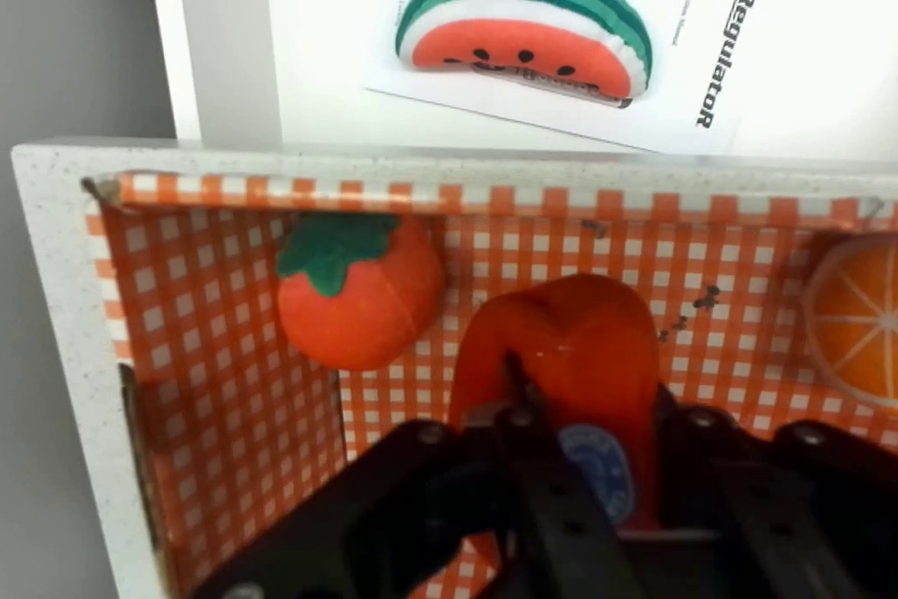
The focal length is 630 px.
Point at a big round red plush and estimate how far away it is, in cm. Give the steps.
Pixel: (359, 263)
Edges: (277, 292), (442, 292)
Apparent span = 442 - 277 = 165 px
Real span ≈ 5.2 cm
Distance = focal length · real span / apparent span = 630 · 5.2 / 165 = 19.9 cm
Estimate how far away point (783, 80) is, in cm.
34.3
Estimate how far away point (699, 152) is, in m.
0.361
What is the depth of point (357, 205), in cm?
13.3
